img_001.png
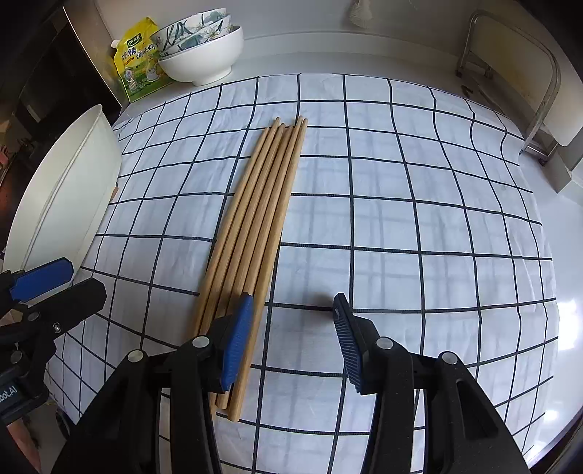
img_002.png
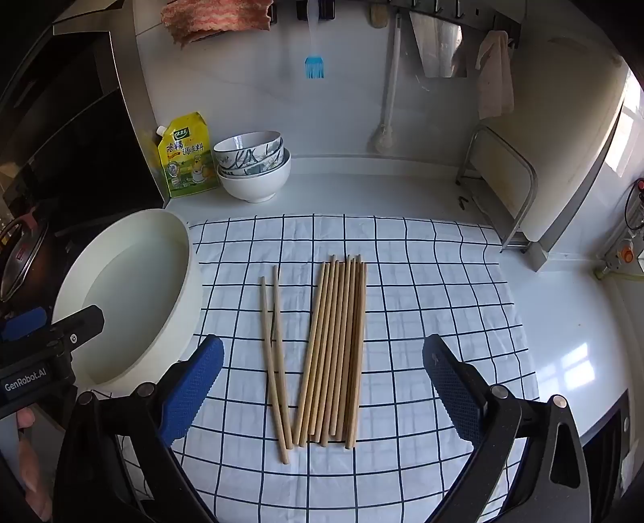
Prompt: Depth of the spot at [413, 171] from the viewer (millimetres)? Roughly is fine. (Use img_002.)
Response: Approx. 479 mm.

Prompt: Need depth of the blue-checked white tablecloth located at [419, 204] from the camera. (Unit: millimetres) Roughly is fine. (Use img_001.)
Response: Approx. 141 mm.

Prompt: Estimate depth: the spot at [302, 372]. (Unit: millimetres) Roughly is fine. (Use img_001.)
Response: Approx. 113 mm.

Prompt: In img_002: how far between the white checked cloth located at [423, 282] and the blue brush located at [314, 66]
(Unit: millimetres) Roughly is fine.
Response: Approx. 361 mm.

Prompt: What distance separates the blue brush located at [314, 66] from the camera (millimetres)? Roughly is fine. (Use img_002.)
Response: Approx. 275 mm.

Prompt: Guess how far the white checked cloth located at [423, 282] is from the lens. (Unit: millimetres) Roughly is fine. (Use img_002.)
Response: Approx. 327 mm.

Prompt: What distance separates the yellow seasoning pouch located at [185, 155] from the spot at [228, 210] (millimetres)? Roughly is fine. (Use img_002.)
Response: Approx. 168 mm.

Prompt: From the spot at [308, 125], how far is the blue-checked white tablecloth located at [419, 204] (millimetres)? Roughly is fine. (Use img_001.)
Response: Approx. 119 mm.

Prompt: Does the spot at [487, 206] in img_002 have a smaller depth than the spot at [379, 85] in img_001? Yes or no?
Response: No.

